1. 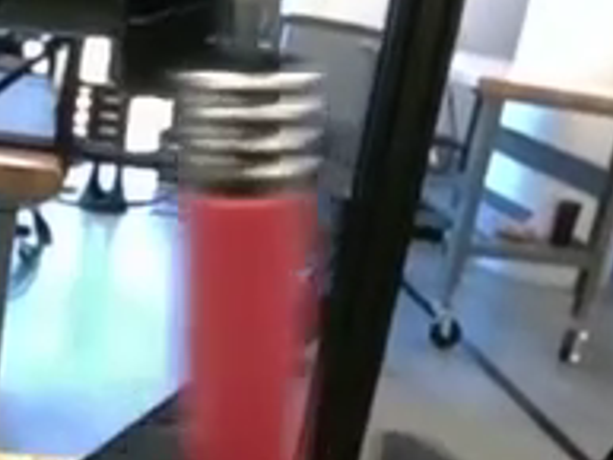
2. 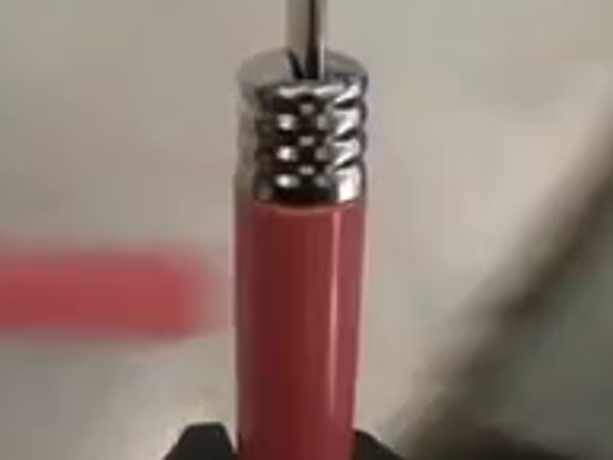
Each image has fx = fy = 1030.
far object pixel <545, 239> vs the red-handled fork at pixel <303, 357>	pixel <545, 239>
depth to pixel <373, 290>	0.3m
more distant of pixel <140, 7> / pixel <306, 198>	pixel <140, 7>
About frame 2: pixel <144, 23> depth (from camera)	0.3m
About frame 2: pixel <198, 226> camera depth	0.3m
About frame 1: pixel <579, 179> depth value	4.4m
